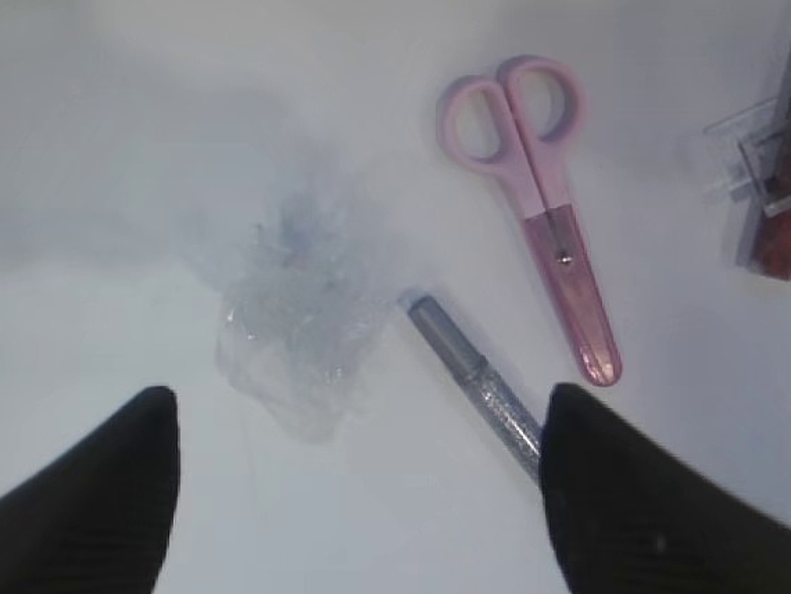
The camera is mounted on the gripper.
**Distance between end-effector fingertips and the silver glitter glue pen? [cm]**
13.6

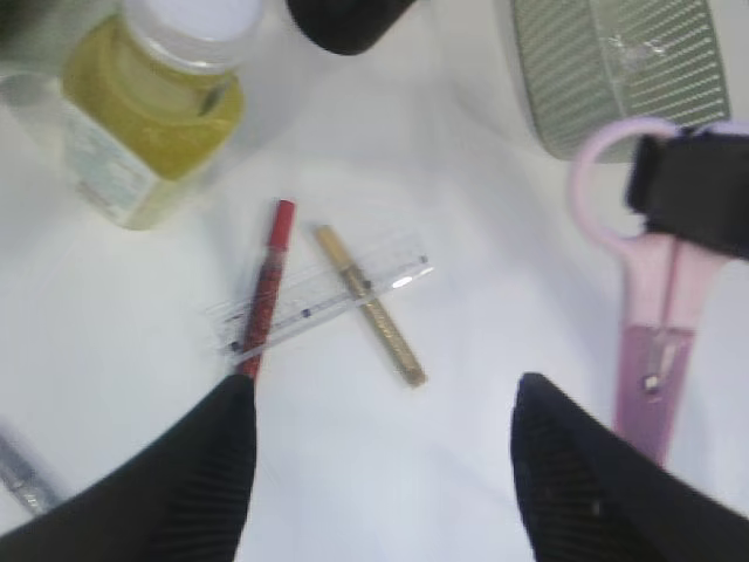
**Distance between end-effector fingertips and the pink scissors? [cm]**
18.3

